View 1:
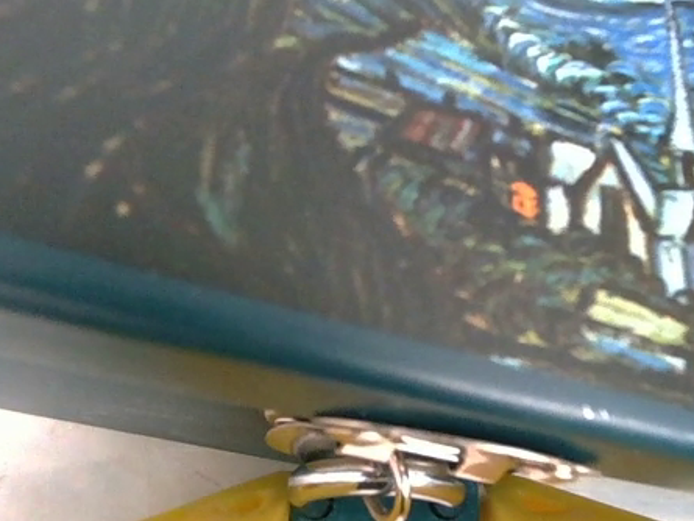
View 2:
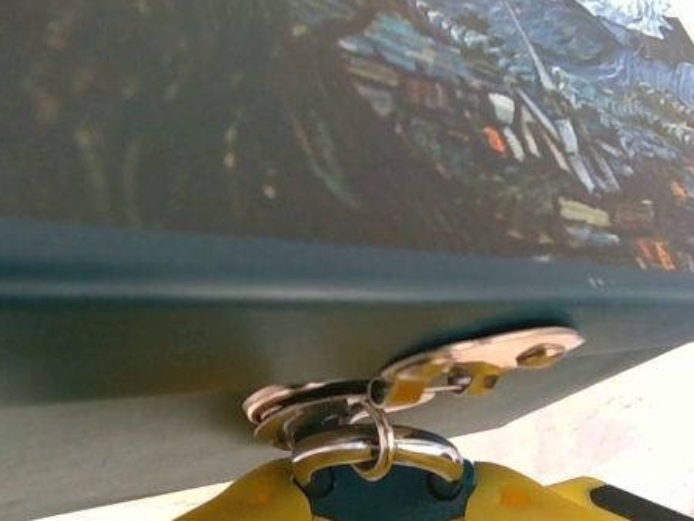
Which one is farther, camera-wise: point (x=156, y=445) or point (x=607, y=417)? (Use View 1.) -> point (x=156, y=445)
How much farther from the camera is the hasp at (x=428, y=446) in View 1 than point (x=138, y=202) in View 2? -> 2.7 centimetres
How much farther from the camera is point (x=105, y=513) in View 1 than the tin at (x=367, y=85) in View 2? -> 3.1 centimetres
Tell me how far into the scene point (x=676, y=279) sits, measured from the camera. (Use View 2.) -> 7.5 centimetres
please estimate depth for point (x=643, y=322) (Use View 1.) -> 6.8 centimetres
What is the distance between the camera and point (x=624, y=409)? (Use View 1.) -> 6.2 centimetres
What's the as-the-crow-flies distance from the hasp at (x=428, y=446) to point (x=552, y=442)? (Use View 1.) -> 1.4 centimetres
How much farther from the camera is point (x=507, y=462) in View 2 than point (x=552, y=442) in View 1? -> 22.8 centimetres
